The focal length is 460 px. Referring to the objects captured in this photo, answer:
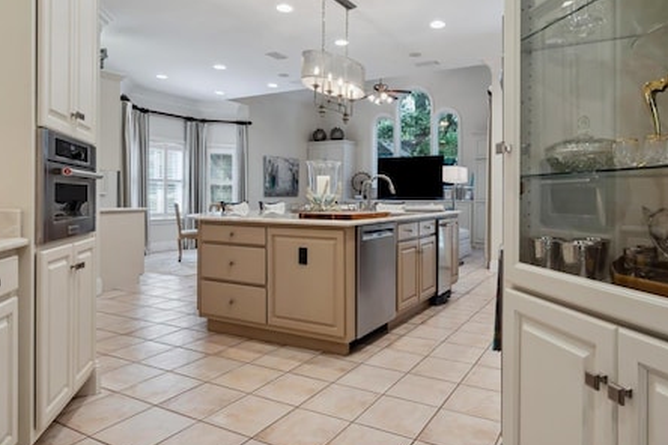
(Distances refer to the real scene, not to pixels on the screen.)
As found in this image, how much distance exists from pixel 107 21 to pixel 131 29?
0.37 m

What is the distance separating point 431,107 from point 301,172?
3335 millimetres

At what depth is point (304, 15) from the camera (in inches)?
181

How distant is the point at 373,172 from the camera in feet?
33.8

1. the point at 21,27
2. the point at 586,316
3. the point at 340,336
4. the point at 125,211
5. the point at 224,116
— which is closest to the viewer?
the point at 586,316

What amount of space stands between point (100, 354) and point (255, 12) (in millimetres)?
3343

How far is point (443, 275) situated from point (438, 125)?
5.91 meters

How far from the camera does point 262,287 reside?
3240mm

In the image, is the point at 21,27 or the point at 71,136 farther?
the point at 71,136

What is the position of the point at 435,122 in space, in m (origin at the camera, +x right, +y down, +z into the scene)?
(2.19, -2.15, 9.46)

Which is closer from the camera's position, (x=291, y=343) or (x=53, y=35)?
(x=53, y=35)

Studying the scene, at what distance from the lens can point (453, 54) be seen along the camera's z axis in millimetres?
5799

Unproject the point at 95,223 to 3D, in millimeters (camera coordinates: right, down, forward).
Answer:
(-1167, -7, 2423)

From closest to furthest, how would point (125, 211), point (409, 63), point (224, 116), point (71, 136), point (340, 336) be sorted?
1. point (71, 136)
2. point (340, 336)
3. point (125, 211)
4. point (409, 63)
5. point (224, 116)

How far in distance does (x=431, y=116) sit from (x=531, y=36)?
28.2 feet

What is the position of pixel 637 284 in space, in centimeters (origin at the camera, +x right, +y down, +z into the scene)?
(68, 14, 96)

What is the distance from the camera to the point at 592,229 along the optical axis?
1.23m

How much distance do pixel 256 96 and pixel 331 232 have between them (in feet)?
23.0

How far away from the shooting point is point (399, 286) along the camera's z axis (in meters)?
3.51

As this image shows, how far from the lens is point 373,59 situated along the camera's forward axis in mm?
6241

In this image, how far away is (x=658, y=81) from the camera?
3.47 ft

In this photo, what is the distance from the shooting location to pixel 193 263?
7334 mm

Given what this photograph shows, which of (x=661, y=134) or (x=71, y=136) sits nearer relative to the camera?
(x=661, y=134)
